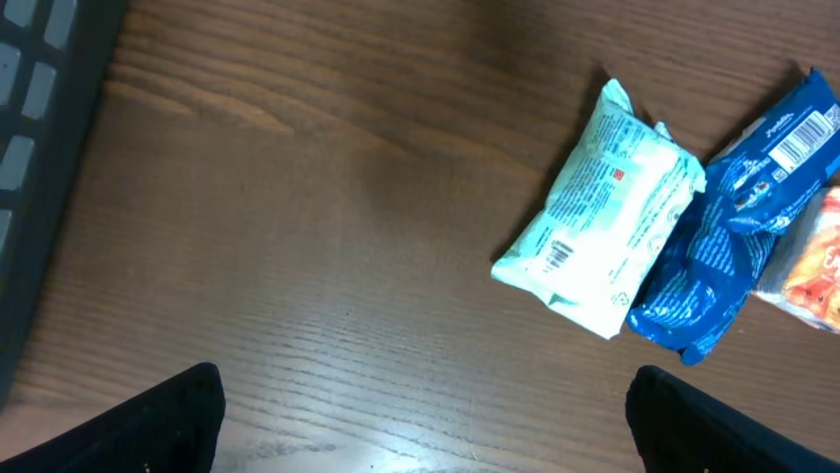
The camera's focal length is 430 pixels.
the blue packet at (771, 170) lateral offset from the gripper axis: right: 20.2 cm
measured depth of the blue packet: 24.4 cm
